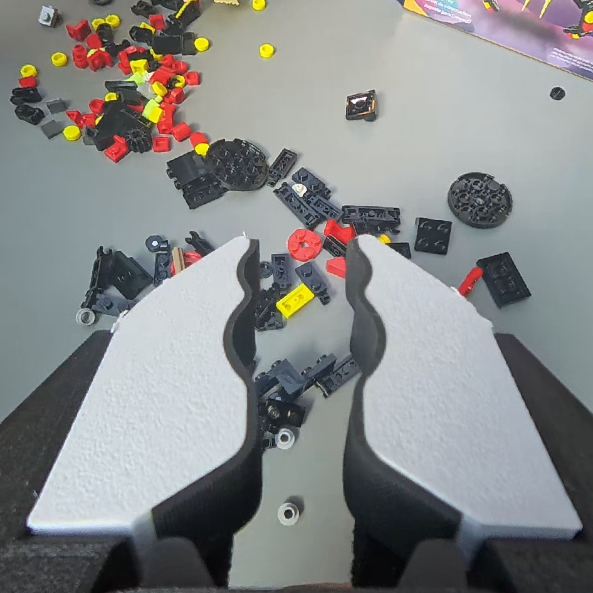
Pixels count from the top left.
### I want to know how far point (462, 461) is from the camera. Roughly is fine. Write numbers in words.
seven centimetres

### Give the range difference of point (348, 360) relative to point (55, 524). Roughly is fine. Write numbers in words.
fifteen centimetres

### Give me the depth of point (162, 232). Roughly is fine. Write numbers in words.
twenty-four centimetres

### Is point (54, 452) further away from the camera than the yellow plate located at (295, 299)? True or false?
false

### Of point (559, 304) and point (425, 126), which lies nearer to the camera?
point (559, 304)

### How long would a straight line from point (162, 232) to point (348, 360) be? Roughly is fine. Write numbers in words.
eleven centimetres

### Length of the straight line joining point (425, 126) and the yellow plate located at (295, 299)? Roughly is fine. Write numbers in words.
thirteen centimetres

